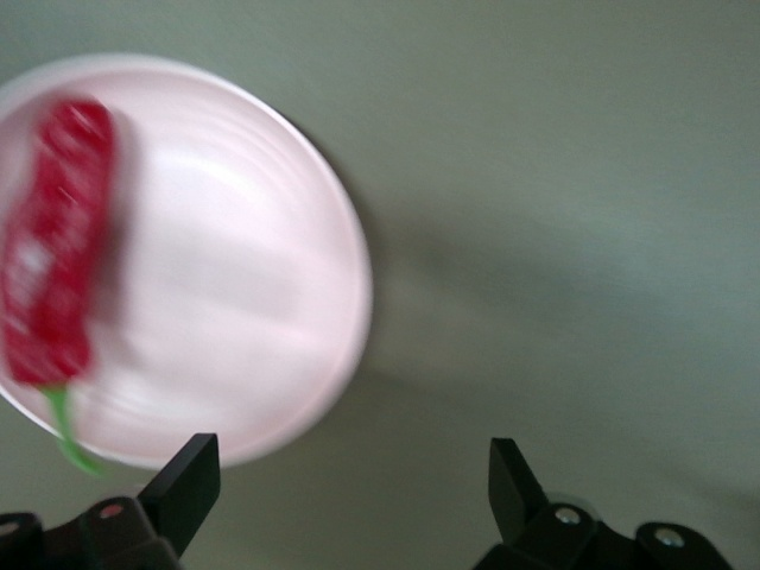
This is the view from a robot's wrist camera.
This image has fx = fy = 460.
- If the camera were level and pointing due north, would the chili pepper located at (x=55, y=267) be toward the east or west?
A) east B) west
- B)
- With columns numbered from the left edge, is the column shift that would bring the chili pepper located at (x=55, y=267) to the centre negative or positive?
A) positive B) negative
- A)
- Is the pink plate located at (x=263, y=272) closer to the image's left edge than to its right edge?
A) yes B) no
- A)
